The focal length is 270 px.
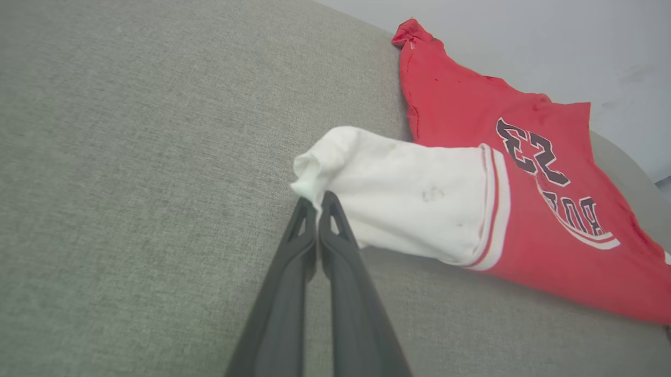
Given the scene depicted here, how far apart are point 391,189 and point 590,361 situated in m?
0.230

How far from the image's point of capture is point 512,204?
5.83 inches

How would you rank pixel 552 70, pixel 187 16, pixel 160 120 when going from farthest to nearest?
pixel 552 70 > pixel 187 16 > pixel 160 120

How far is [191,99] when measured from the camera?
17.9cm

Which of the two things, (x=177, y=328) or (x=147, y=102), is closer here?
(x=177, y=328)

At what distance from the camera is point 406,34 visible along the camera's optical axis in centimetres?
35.8

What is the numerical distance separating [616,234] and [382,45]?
1.129 feet

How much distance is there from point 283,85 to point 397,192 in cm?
14.9

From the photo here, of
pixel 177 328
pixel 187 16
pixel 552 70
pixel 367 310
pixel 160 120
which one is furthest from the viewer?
pixel 552 70

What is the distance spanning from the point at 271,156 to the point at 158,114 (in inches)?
3.04

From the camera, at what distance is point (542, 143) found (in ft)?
1.076

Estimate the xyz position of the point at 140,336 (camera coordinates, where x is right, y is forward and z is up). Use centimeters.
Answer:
(-8.9, 11.7, -6.8)

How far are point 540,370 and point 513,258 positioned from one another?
3.93 inches

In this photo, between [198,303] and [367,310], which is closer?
[367,310]

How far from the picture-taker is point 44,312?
108 millimetres

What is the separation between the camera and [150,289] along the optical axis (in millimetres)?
125

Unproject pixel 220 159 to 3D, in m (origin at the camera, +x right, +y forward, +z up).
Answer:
(-0.073, 0.165, 0.019)

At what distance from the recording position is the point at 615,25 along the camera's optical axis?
528 millimetres

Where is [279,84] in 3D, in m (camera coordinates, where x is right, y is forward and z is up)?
(-0.047, 0.217, 0.087)

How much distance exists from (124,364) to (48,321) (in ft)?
0.126

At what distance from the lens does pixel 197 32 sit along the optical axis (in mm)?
221

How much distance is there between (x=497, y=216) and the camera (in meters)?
0.141
